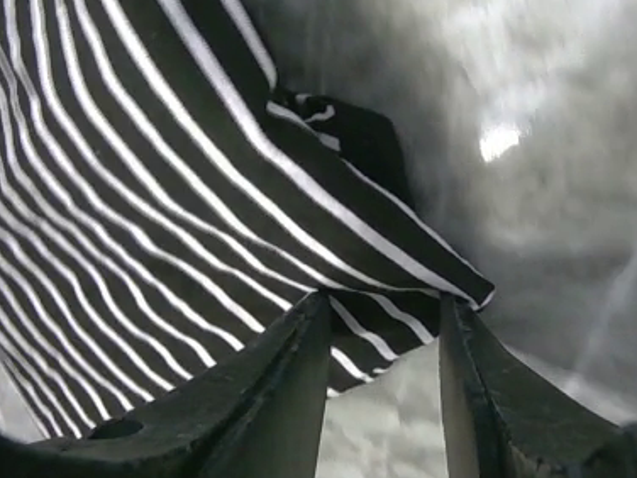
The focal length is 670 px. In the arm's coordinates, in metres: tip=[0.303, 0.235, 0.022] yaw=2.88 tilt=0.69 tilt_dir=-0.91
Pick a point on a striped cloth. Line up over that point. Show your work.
Striped cloth: at (85, 136)
Spot straight below the gripper: (390, 303)
Gap right in the picture ≈ -0.094 m
Gap up in the picture ≈ 0.025 m
Picture right, in the arm's axes = (cos(yaw), sin(yaw)) = (cos(2.88), sin(2.88)) = (-0.966, 0.259)
Picture up, in the arm's axes = (-sin(yaw), cos(yaw)) = (-0.259, -0.966)
Move = gap right × picture right + gap up × picture up = -0.094 × (-0.966, 0.259) + 0.025 × (-0.259, -0.966) = (0.084, -0.048) m
Target = tip + move = (0.303, 0.235) + (0.084, -0.048) = (0.387, 0.187) m
Distance to move = √(0.084² + (-0.048)²) = 0.097 m
Lined up to begin with (within 0.02 m)? 0.097 ≥ 0.02, so no
